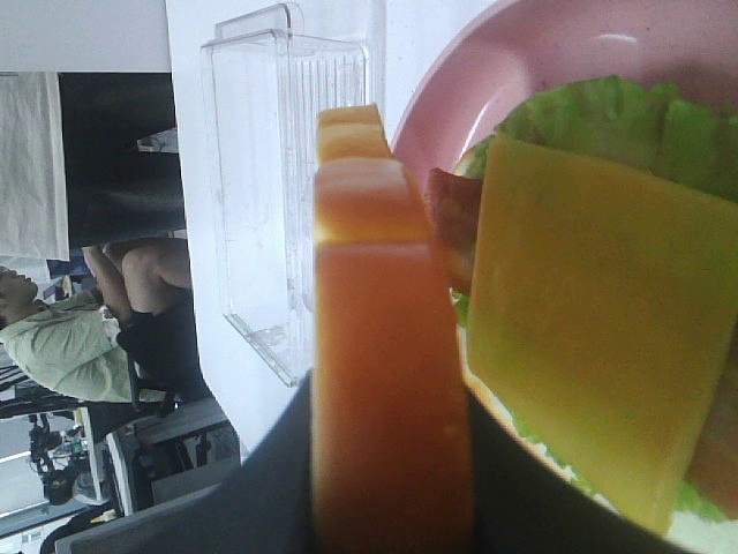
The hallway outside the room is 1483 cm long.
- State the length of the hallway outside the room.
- The hallway outside the room is 1483 cm long.
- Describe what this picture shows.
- An orange gripper finger reaches over a white table with a clear plastic container and a pink plate holding lettuce and a yellow cheese-like square, while a person sits in the background.
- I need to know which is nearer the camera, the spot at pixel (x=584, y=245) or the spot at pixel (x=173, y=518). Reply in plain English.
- Of the two, the spot at pixel (x=584, y=245) and the spot at pixel (x=173, y=518), the one nearest the camera is the spot at pixel (x=584, y=245).
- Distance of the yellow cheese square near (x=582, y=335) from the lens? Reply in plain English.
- The range from the camera to the yellow cheese square near (x=582, y=335) is 160 mm.
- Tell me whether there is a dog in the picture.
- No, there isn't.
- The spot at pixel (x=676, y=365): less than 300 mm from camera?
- yes
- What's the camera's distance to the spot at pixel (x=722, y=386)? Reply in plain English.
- In camera coordinates, the spot at pixel (x=722, y=386) has a depth of 130 mm.
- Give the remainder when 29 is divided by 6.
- The remainder is 5.
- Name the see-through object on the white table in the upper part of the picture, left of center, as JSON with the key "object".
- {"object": "clear plastic container"}
